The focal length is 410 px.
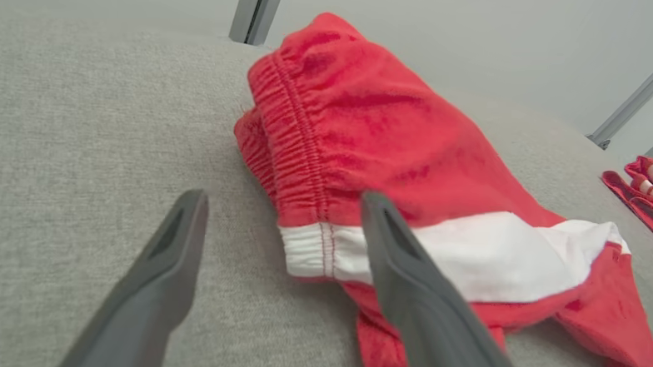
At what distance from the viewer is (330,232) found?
146mm

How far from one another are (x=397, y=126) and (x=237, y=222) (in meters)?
0.081

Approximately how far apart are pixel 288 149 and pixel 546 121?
494mm

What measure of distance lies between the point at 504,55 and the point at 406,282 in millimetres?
929

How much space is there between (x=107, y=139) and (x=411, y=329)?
168mm

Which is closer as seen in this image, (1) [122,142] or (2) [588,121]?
(1) [122,142]

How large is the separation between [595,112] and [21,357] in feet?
4.424

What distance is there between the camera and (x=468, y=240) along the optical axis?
0.159m

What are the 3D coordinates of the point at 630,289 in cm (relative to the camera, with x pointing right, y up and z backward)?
(18.2, -6.4, -25.4)

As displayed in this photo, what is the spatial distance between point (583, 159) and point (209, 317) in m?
0.478

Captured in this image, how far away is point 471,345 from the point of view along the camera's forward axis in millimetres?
67

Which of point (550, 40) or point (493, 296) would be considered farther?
point (550, 40)

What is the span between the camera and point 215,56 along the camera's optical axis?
0.295 meters

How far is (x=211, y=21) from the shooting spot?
614 mm

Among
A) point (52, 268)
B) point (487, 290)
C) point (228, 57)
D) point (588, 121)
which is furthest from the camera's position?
point (588, 121)

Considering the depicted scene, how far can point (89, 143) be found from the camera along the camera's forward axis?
17.9 cm

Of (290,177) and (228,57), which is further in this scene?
(228,57)

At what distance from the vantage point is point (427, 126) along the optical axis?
0.168 meters

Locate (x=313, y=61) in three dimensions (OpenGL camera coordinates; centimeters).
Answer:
(-0.5, 4.7, -15.7)

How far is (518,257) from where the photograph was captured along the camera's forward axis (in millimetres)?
171

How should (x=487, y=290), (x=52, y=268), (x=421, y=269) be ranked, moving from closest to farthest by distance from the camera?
(x=421, y=269) < (x=52, y=268) < (x=487, y=290)

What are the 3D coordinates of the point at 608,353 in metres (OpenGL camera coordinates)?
(0.135, -0.081, -0.202)

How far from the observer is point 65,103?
0.631 ft
